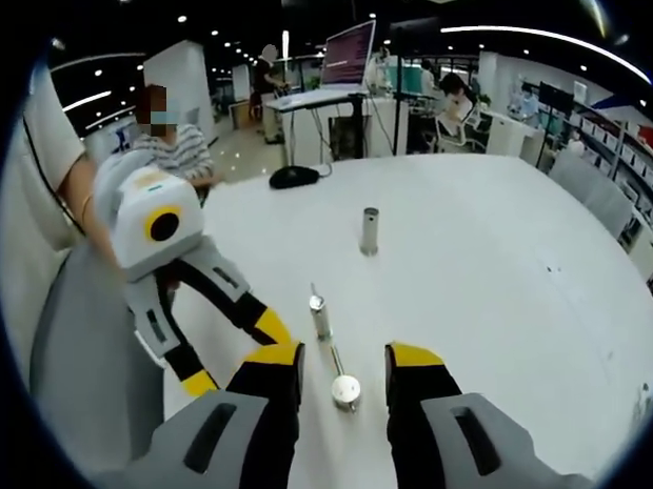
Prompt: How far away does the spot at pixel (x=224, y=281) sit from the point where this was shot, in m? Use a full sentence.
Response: From the lens, the spot at pixel (x=224, y=281) is about 0.161 meters away.

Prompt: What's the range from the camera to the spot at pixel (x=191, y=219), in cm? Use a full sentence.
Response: The spot at pixel (x=191, y=219) appears at a camera distance of 13.5 centimeters.

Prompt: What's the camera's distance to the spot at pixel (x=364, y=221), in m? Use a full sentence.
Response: The spot at pixel (x=364, y=221) is at a depth of 0.272 meters.

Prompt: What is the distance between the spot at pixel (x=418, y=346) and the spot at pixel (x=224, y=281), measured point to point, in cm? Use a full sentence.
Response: Measured point to point, the spot at pixel (x=418, y=346) and the spot at pixel (x=224, y=281) are 19.3 centimeters apart.

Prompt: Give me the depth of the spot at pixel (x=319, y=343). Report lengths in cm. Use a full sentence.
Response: Along the camera's viewing axis, the spot at pixel (x=319, y=343) is 21.3 centimeters out.

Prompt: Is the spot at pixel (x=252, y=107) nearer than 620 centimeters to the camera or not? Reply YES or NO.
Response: YES

